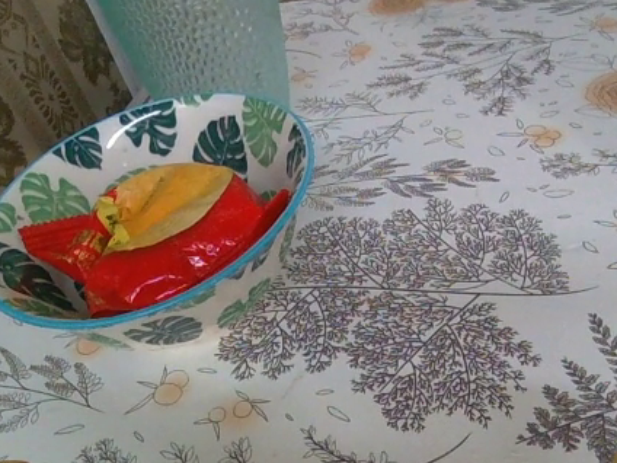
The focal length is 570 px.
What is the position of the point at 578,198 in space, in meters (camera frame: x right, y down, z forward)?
(0.109, -0.013, 0.228)

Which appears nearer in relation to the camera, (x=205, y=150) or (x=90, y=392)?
(x=90, y=392)

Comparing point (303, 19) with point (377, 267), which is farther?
point (303, 19)

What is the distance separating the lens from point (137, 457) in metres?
0.184

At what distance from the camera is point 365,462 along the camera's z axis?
167mm

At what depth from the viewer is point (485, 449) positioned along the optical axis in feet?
0.531

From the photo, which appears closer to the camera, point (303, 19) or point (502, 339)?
point (502, 339)

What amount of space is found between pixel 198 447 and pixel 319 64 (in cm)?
25.1

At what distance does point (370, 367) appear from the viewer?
19.1 cm

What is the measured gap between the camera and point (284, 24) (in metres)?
0.415

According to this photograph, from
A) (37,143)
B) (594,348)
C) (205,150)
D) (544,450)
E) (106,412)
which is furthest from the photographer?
(37,143)

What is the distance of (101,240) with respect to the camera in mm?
213

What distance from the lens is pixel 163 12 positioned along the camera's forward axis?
226mm

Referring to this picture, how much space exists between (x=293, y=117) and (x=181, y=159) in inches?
2.54

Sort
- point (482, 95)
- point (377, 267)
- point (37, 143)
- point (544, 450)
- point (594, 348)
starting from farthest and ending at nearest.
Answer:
point (37, 143), point (482, 95), point (377, 267), point (594, 348), point (544, 450)

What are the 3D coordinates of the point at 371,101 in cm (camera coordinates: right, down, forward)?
(3.4, -7.0, 31.4)

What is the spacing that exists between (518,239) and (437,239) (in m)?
0.031

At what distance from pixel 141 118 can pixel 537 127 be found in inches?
7.04

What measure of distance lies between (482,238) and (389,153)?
0.238 feet

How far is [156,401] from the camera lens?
0.655 feet

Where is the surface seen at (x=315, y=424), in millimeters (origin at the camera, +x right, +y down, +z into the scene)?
(2, 63, 180)

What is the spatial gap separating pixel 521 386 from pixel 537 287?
0.042 m

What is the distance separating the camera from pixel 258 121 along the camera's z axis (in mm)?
228
